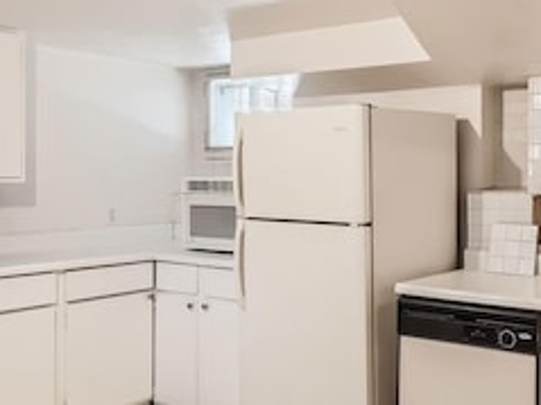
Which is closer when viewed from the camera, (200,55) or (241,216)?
(241,216)

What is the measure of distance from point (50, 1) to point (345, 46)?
1.33 meters

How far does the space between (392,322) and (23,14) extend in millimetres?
2328

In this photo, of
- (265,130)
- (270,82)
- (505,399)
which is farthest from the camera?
(270,82)

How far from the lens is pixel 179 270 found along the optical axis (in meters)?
3.87

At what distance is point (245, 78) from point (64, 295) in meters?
1.43

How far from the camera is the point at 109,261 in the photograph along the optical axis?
3.80 meters

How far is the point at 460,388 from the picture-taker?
2.52m

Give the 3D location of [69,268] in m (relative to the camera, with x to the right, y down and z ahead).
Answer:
(-0.94, 0.33, 3.64)

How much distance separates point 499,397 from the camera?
241cm

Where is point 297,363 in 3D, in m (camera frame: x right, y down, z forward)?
(0.14, 0.72, 3.04)

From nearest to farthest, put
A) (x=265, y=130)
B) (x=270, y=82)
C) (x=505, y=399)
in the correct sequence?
(x=505, y=399), (x=265, y=130), (x=270, y=82)

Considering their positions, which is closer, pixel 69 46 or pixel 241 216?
pixel 241 216

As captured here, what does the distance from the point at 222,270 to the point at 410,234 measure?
1.11m

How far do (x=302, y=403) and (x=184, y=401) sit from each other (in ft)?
3.31

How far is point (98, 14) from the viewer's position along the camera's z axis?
3.54m

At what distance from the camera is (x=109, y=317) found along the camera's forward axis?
381 cm

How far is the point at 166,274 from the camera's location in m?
3.93

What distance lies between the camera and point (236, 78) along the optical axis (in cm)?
384

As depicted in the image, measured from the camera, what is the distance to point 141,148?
4762mm

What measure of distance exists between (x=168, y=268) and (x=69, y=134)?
112 centimetres

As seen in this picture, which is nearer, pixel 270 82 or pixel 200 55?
pixel 270 82

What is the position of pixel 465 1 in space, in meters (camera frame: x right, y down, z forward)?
(0.74, -0.77, 2.44)
